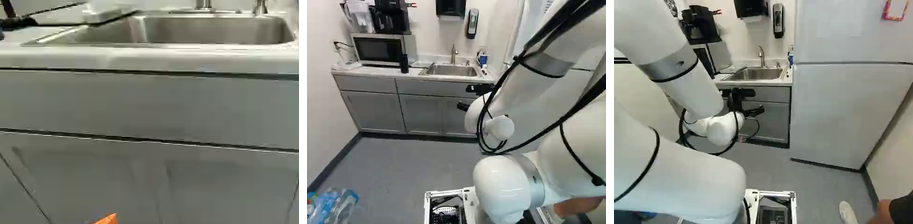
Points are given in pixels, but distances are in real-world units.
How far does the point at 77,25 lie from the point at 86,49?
0.309 metres

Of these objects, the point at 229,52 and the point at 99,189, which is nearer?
the point at 229,52

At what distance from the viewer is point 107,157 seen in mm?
692

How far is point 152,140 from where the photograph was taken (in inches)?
23.97

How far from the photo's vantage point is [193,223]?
2.272ft

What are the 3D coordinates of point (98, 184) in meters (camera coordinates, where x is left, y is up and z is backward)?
(0.158, -0.227, -0.756)

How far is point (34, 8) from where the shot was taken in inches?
35.02

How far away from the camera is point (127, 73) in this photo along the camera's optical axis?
1.767 ft

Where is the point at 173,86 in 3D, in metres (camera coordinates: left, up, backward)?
(-0.052, 0.051, -0.515)

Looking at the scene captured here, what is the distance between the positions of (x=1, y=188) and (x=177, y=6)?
93.0 centimetres

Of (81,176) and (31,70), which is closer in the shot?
(31,70)

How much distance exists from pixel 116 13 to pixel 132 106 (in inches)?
16.28

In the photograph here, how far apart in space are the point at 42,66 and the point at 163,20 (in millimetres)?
486

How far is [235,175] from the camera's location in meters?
0.555

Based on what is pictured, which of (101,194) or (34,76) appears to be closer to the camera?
(34,76)

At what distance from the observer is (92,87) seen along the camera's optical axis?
1.942 feet

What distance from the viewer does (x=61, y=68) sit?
599 mm

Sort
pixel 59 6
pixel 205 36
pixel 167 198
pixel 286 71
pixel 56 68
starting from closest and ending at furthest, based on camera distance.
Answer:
pixel 286 71, pixel 56 68, pixel 167 198, pixel 205 36, pixel 59 6

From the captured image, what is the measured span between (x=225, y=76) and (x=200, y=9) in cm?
51.1

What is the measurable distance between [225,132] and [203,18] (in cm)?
50.4

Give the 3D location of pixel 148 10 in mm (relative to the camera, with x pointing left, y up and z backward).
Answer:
(-9, 385, -1053)

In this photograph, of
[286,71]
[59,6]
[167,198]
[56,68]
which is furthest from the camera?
[59,6]

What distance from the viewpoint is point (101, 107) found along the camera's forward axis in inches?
24.31
